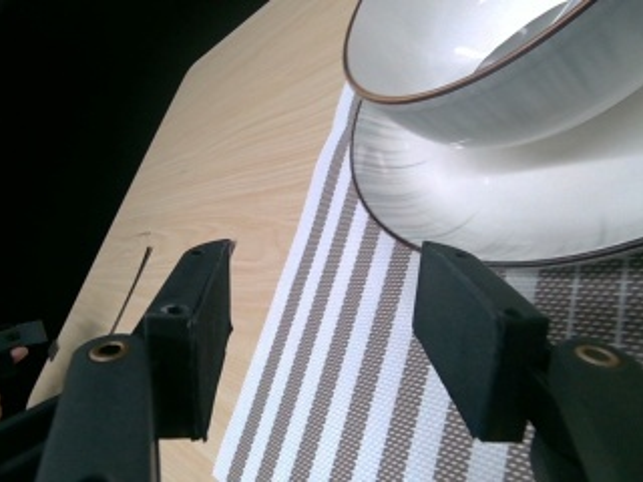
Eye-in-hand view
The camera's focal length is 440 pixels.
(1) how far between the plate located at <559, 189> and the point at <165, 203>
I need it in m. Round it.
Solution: 0.44 m
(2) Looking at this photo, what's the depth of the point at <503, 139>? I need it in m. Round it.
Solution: 0.14 m
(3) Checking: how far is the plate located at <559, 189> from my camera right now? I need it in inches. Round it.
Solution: 6 in
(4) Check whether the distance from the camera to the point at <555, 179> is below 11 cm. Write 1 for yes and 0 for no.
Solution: 0
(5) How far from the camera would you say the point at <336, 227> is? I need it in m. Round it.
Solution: 0.25 m
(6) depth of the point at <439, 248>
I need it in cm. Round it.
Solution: 10 cm
